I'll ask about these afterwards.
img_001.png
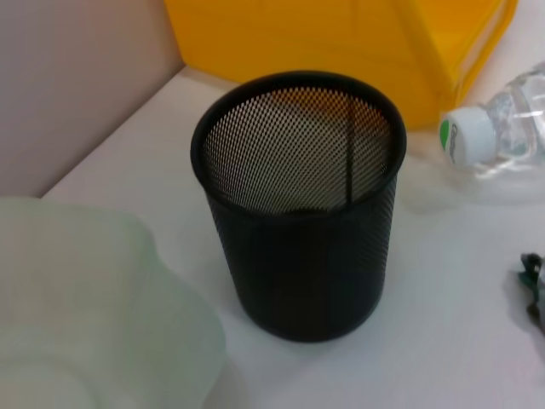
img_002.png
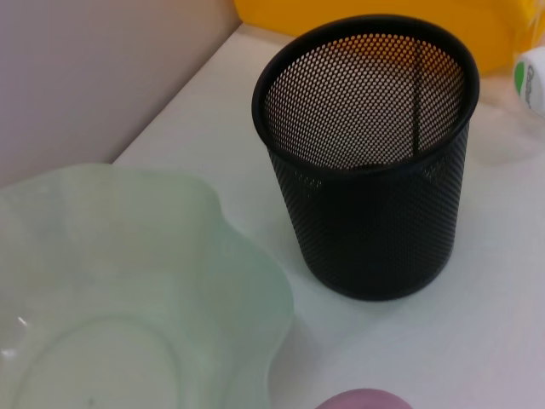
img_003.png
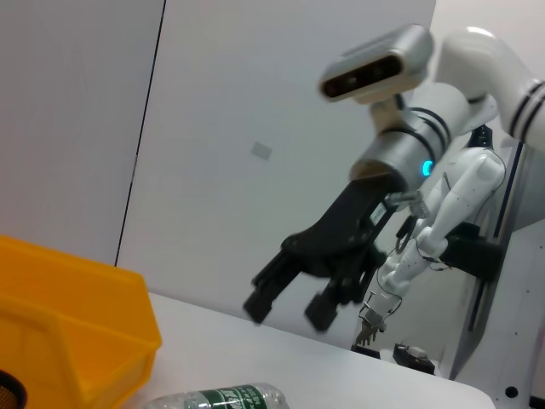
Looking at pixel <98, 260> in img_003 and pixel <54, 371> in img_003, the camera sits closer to pixel <54, 371> in img_003.
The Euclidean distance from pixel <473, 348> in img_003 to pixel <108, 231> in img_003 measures 166.9 cm.
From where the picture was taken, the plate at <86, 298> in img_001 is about 26.6 cm away.
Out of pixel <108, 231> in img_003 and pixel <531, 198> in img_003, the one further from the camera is pixel <531, 198> in img_003.
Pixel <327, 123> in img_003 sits 78.7 cm from the camera.
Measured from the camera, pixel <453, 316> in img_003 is 215.6 cm away.
